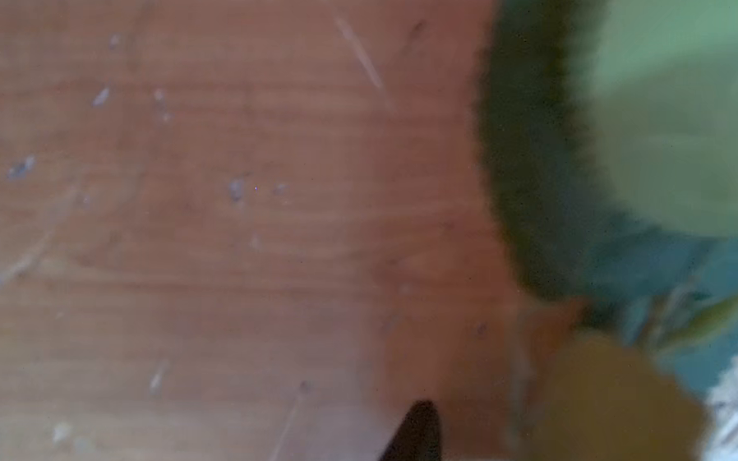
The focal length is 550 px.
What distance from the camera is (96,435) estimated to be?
125 millimetres

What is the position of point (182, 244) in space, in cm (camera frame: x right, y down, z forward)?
(-3.0, 0.1, 11.2)

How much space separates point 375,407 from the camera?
0.361ft

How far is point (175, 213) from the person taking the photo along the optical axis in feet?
0.365

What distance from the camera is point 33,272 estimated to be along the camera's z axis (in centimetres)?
12.1

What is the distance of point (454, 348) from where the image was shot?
0.340 feet

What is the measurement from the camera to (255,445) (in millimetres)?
118

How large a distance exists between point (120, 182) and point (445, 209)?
0.057 metres

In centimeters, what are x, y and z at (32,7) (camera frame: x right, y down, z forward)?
(-5.5, -3.7, 10.9)

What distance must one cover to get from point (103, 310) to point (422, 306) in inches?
2.21

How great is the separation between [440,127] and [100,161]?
2.33 inches

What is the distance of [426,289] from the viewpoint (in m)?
0.102

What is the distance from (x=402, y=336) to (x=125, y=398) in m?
0.051

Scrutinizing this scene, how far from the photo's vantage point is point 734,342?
0.292 ft

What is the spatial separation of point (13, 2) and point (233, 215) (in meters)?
0.050

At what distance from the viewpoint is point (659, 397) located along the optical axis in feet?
0.268

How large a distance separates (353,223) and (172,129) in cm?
3.5

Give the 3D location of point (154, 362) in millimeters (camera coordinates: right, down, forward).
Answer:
(-35, 20, 119)
